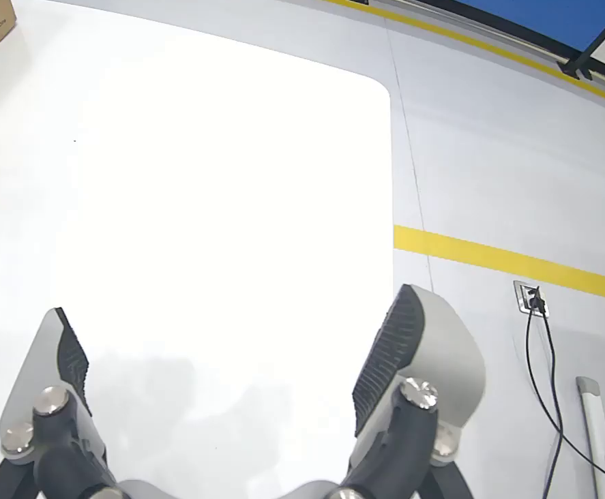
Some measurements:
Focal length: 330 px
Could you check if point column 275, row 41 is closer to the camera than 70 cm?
no

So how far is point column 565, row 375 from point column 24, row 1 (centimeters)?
162.7 cm

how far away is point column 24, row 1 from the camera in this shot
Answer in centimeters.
35.8 cm

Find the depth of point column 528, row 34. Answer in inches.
90.6 in

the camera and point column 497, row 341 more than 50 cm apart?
yes

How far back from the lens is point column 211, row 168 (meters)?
0.306 m

